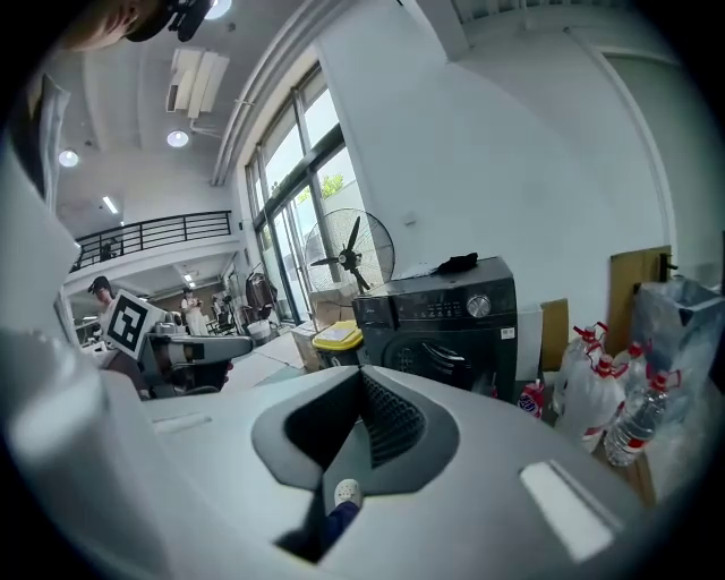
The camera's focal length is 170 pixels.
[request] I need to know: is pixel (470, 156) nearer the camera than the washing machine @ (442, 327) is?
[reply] No
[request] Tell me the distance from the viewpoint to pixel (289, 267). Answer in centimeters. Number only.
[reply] 327.6
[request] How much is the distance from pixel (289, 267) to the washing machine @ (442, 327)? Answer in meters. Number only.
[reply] 3.286
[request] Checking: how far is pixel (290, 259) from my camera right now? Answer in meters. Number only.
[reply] 3.170
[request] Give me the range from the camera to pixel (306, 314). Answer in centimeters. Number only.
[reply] 331.9
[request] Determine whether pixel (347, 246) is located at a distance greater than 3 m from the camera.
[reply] No
